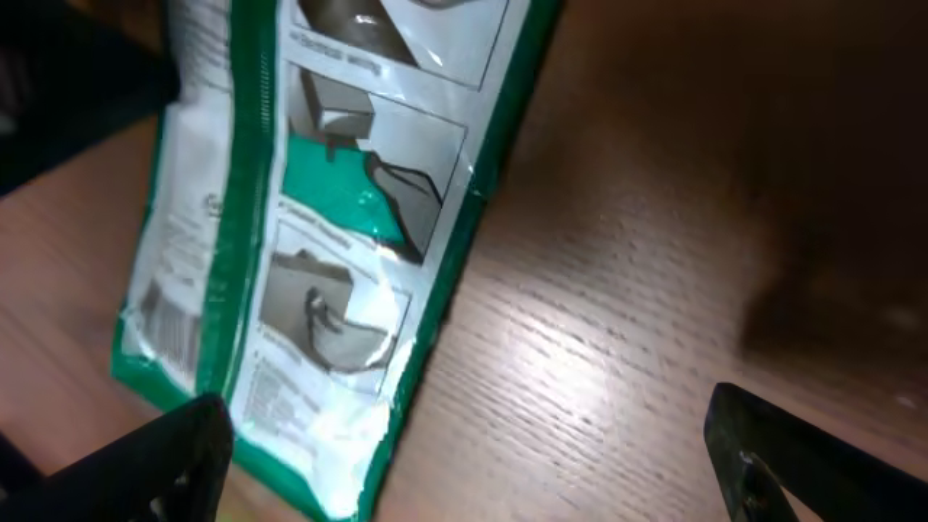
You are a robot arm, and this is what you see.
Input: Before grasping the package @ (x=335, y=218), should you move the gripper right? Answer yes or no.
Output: no
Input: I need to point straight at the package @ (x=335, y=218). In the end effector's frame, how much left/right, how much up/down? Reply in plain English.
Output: To line the gripper up with the package @ (x=335, y=218) in its own frame, it should move 0.040 metres to the left and 0.020 metres up.
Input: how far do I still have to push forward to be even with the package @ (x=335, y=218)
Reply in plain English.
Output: Measured along the approach axis, the fingertips are short of the package @ (x=335, y=218) by 0.071 metres.
